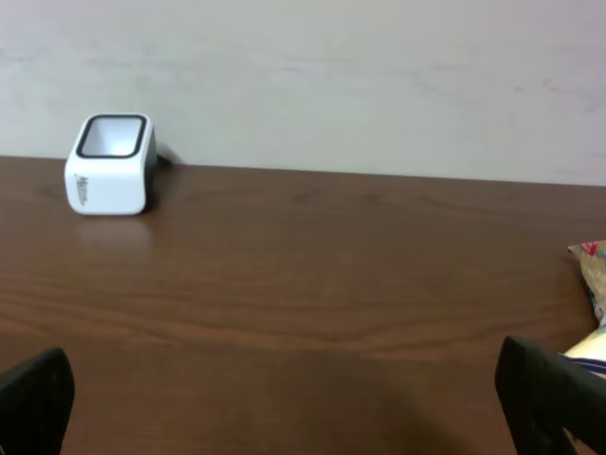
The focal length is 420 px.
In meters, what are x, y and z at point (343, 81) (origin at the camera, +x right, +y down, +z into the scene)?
(0.053, -0.193, 0.558)

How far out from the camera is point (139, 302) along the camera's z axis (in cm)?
35.7

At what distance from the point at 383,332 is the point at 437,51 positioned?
1.240ft

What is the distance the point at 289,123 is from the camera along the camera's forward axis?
587 millimetres

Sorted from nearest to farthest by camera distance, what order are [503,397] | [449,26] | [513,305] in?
[503,397] < [513,305] < [449,26]

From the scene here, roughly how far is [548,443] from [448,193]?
0.53 metres

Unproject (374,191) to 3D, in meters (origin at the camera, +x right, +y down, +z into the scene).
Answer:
(0.096, -0.049, 0.578)

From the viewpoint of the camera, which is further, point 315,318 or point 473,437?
point 315,318

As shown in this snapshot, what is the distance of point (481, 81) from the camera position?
559 millimetres

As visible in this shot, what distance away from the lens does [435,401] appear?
0.29m

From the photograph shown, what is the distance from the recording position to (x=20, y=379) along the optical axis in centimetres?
7.6

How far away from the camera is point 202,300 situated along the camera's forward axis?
365mm

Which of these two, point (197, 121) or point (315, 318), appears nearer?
point (315, 318)

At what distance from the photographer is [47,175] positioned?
56.1cm

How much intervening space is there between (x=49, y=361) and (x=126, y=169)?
404 millimetres

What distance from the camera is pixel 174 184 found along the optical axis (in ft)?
1.83

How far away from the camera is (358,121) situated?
586 millimetres

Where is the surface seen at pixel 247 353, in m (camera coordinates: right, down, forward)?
(-0.042, 0.095, 0.317)

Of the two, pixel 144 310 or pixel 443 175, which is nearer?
pixel 144 310

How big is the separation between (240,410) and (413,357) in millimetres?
137

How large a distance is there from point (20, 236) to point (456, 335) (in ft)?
1.45

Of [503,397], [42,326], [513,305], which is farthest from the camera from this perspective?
[513,305]

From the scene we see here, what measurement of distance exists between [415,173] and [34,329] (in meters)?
0.51
